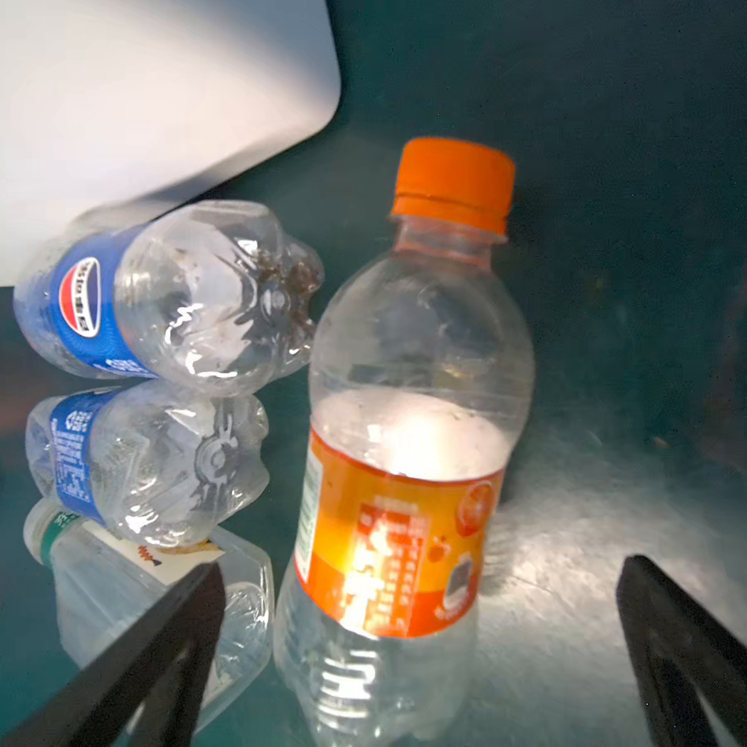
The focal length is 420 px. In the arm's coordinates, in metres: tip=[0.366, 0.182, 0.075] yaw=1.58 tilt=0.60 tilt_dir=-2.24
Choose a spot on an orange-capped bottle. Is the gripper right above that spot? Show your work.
Orange-capped bottle: pixel (409, 452)
Spot straight below the gripper: (416, 566)
Error right in the image ~ -0.002 m
Error up in the image ~ 0.026 m
Image right, in the arm's axes = (cos(yaw), sin(yaw)) = (cos(1.58), sin(1.58)) = (-0.009, 1.000)
Image up, in the arm's axes = (-sin(yaw), cos(yaw)) = (-1.000, -0.009)
Move = error right * image right + error up * image up = -0.002 * (-0.009, 1.000) + 0.026 * (-1.000, -0.009) = (-0.026, -0.002) m
Goal = tip + move = (0.366, 0.182) + (-0.026, -0.002) = (0.340, 0.180) m
Distance to move = sqrt((-0.026)**2 + (-0.002)**2) = 0.026 m
Lined up (within 0.02 m)? 0.026 >= 0.02, so no
